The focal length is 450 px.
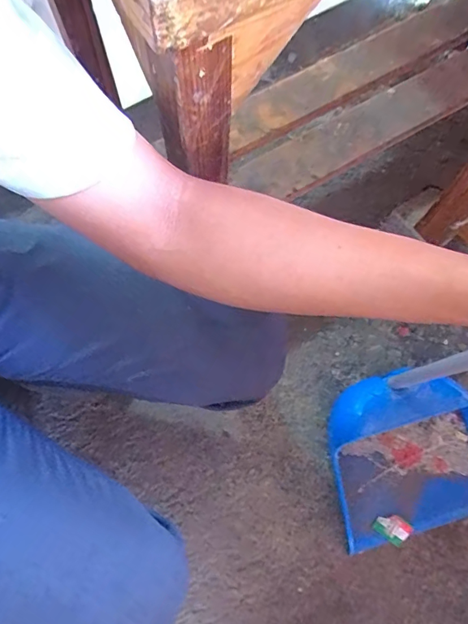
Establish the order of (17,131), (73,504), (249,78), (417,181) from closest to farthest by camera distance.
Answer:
(17,131), (249,78), (73,504), (417,181)

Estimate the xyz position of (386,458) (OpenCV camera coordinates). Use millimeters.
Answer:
(237, 228, 696)

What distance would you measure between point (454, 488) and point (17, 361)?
2.109 feet

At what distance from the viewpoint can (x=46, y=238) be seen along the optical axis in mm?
415

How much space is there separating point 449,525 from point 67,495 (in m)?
0.572

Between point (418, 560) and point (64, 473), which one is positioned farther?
point (418, 560)

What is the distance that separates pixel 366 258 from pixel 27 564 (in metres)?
0.327

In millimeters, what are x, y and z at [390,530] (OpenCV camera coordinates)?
(232, 324, 663)

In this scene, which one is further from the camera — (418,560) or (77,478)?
(418,560)

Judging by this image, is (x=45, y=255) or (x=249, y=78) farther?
(x=45, y=255)

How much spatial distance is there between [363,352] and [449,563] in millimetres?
331

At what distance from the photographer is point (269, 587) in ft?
2.123

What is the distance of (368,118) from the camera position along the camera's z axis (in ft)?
2.253

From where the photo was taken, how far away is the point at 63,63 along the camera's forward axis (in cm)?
23.9

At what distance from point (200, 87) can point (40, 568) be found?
1.168 ft

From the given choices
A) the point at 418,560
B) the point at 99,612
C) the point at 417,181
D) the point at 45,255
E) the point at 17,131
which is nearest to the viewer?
the point at 17,131

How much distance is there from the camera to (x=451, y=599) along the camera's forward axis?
2.116 feet

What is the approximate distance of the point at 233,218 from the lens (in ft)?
0.941

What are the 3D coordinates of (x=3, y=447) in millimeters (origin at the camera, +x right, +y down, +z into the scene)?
(-208, 122, 402)

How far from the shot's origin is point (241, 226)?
0.931ft

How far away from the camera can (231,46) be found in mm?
249

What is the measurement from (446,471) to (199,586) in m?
0.409

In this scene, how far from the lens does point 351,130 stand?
0.679m
